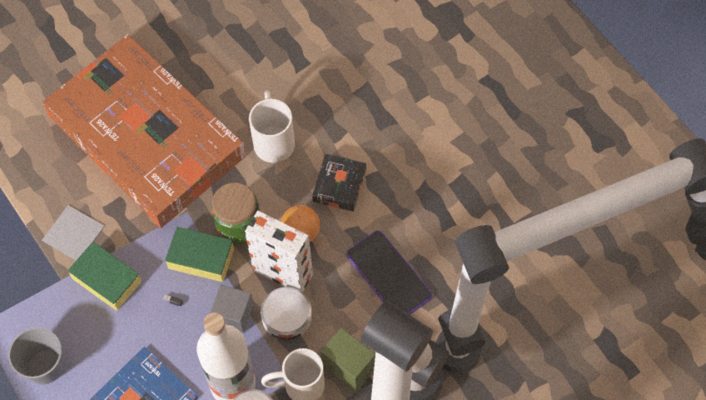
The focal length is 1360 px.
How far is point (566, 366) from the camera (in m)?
2.266
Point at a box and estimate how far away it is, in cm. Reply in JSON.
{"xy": [339, 182], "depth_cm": 238.4}
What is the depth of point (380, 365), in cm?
189.4
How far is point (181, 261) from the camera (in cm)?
231.3
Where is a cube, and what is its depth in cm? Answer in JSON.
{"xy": [233, 307], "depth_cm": 226.0}
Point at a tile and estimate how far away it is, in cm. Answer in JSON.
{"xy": [72, 232], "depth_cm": 237.7}
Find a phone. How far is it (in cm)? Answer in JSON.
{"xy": [389, 272], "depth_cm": 233.2}
